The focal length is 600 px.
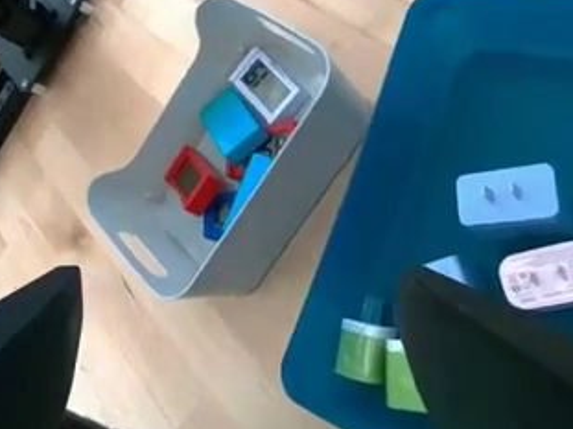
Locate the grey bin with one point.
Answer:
(222, 221)

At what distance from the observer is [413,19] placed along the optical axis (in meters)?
0.360

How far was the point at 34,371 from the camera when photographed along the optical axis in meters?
0.078

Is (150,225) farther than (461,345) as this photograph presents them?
Yes

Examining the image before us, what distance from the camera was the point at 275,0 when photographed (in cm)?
49.5

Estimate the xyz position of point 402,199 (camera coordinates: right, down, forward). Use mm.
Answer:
(72, -10, 396)

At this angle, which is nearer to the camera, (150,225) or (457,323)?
(457,323)

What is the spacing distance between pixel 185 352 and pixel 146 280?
9.7 cm

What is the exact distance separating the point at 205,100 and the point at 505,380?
424mm

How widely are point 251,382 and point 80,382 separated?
184 millimetres

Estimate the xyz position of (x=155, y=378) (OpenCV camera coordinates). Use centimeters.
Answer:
(-10.6, 13.3, 48.0)

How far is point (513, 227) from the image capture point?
1.069 feet

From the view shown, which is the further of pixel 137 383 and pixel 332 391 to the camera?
pixel 137 383

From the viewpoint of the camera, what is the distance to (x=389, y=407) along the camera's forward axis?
0.367 meters

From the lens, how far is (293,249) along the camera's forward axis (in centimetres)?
44.0

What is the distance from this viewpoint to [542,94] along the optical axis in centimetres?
37.2

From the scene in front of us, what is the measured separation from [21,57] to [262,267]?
406mm

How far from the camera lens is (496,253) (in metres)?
0.366
